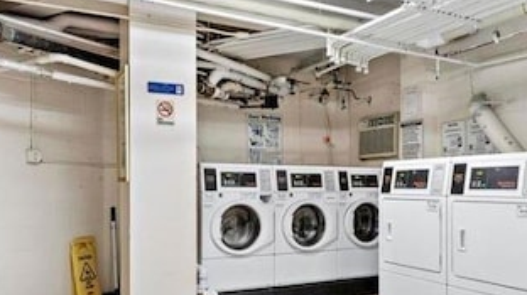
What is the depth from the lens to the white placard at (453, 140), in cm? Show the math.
Opposite edges: (453, 120), (453, 156)
Real span across the line of sight ≈ 35.0 cm
Span in pixels = 156 − 120 = 36 px
Focal length ≈ 520 px
Depth = focal length × real span ÷ span in pixels = 520 × 35.0 ÷ 36 = 505.6 cm
